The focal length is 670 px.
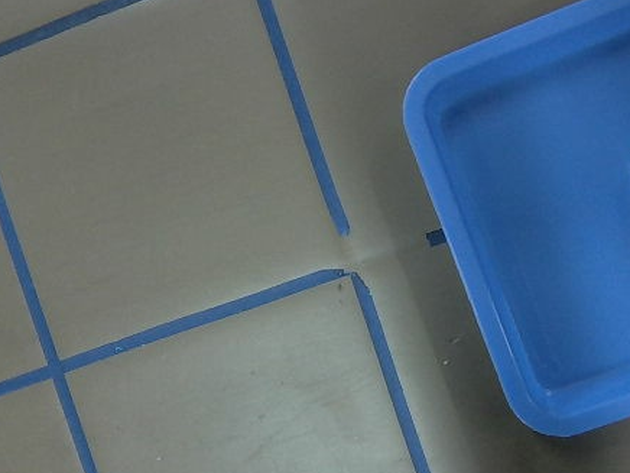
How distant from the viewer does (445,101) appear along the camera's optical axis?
1.531 feet

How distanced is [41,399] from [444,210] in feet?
1.112

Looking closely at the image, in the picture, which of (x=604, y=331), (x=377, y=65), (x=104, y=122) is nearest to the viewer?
(x=604, y=331)

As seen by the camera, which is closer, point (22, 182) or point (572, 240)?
point (572, 240)

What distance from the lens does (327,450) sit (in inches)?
19.22

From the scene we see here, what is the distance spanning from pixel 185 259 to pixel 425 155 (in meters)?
0.195

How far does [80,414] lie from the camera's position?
0.521 meters

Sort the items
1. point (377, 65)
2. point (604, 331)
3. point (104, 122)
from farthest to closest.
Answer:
point (104, 122) → point (377, 65) → point (604, 331)

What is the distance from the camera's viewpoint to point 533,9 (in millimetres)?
465

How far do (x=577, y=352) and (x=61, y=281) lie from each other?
386 millimetres

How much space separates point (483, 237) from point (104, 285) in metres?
0.285

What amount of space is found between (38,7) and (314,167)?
0.243m

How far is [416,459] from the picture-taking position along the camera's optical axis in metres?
0.477

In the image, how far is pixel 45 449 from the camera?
1.725 feet

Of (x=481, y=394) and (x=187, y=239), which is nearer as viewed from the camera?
(x=481, y=394)

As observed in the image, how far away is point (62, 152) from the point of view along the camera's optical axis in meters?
0.525

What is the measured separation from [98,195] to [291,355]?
18.8 cm

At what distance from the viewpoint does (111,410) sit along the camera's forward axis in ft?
1.696

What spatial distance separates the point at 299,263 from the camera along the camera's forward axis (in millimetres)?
493

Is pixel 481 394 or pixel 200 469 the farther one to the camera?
pixel 200 469

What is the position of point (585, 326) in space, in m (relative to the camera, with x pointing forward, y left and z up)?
(0.455, -0.190, -0.063)

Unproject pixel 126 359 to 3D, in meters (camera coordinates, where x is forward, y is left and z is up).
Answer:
(0.515, 0.142, -0.093)

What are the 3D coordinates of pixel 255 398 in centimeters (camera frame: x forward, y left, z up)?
(49.8, 4.4, -12.0)
